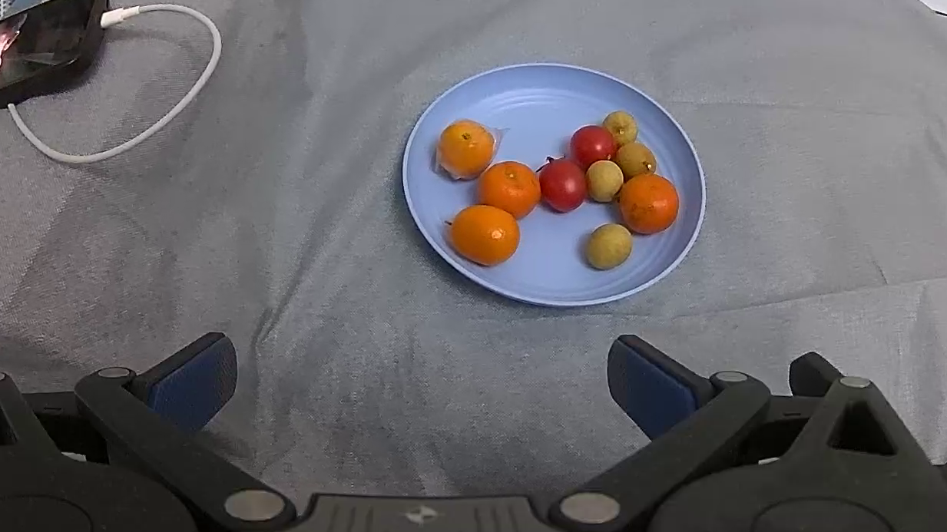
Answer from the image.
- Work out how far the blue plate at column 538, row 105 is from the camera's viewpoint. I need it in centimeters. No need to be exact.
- The depth is 41 centimeters.
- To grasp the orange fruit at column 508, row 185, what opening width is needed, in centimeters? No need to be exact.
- Maybe 4 centimeters.
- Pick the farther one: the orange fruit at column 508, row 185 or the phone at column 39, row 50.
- I'd go with the orange fruit.
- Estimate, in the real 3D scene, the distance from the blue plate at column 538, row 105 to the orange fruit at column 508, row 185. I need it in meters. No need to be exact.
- It's about 0.09 meters.
